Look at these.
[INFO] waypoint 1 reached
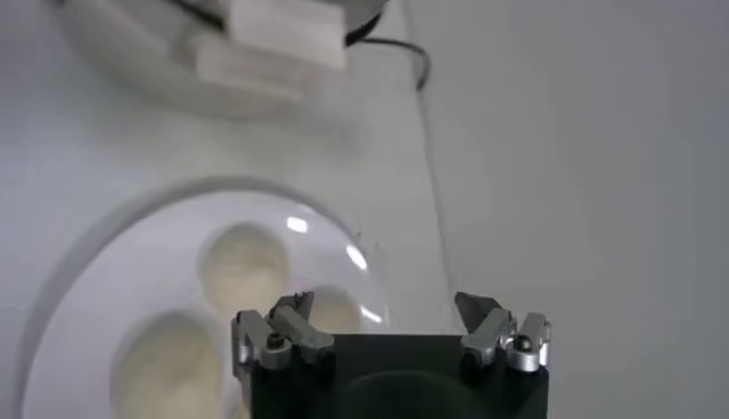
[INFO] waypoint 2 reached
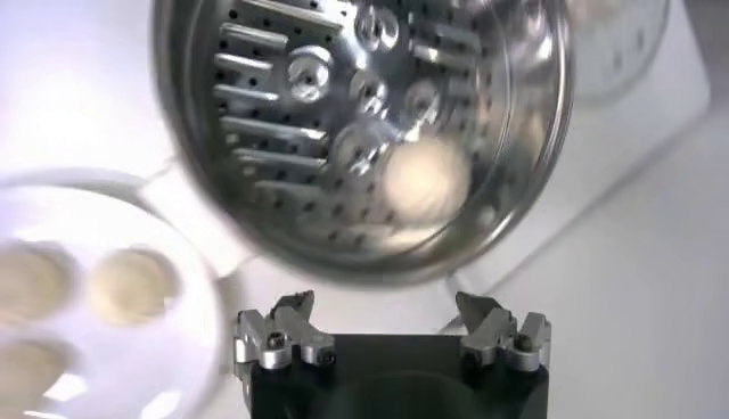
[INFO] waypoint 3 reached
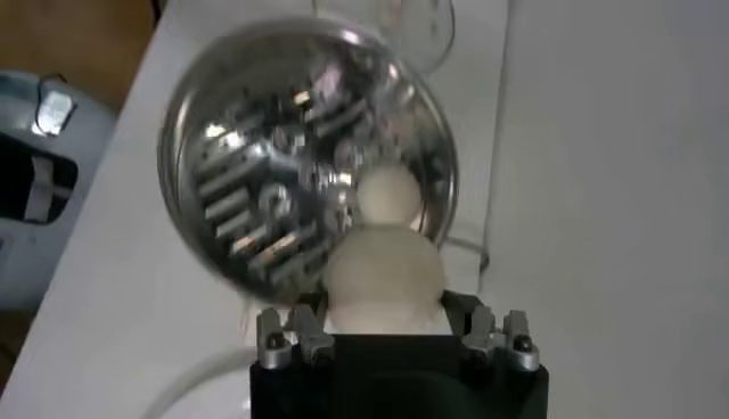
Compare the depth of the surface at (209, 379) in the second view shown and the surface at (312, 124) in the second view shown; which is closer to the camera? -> the surface at (312, 124) in the second view shown
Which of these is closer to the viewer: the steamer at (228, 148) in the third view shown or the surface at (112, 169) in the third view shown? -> the steamer at (228, 148) in the third view shown
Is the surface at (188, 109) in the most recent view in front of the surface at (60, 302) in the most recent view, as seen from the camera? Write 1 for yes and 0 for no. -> 1
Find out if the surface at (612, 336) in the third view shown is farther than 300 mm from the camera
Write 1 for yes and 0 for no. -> 1
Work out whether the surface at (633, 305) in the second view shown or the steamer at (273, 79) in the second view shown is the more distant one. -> the surface at (633, 305) in the second view shown
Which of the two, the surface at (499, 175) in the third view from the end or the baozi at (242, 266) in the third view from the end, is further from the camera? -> the surface at (499, 175) in the third view from the end
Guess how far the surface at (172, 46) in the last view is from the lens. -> 568 mm
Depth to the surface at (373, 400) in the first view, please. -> 126 mm
